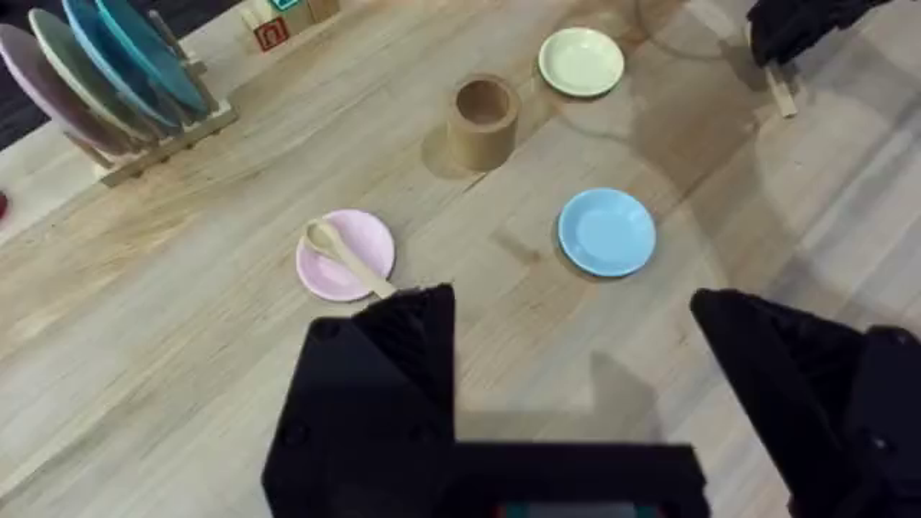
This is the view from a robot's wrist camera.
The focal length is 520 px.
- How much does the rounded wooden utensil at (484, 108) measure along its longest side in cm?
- 7.8 centimetres
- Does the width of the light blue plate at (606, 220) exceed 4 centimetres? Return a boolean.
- true
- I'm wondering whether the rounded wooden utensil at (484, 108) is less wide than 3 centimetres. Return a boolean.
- false
